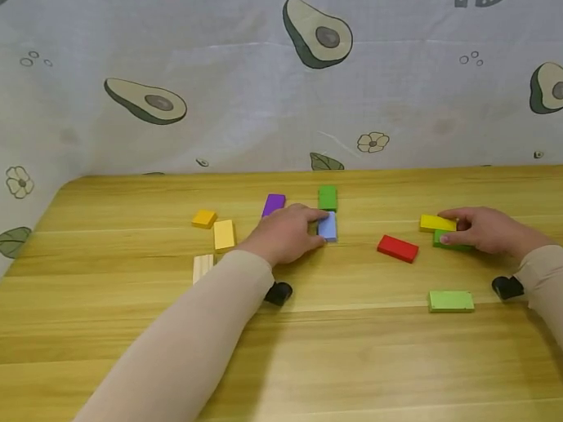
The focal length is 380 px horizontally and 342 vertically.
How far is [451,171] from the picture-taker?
681mm

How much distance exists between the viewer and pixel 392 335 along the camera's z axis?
0.499m

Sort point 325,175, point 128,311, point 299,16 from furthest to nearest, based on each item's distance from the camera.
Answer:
point 325,175 → point 128,311 → point 299,16

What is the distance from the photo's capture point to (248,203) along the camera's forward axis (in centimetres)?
68.2

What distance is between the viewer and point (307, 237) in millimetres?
549

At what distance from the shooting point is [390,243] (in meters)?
0.576

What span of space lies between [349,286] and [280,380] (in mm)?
164

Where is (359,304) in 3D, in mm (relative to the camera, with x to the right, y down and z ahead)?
(111, 149, 533)

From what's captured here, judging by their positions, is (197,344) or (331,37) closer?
(197,344)

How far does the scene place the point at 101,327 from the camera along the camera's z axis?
0.573 m

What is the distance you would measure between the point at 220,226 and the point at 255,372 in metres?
0.260

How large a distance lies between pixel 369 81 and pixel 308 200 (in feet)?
0.794

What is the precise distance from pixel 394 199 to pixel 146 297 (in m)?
0.417

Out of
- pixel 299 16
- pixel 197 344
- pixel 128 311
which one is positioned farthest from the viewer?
pixel 128 311

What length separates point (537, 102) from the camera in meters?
0.547

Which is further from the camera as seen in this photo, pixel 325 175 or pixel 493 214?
pixel 325 175

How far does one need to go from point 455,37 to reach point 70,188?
27.52 inches

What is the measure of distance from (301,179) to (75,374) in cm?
43.9

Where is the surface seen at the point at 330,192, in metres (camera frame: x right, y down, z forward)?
(0.087, -0.036, 0.669)

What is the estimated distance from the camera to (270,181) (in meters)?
0.712

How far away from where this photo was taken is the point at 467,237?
52.7 centimetres

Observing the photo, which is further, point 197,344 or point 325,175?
point 325,175

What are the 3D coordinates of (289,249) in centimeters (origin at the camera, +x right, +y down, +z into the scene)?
(1.2, 5.8, 52.9)
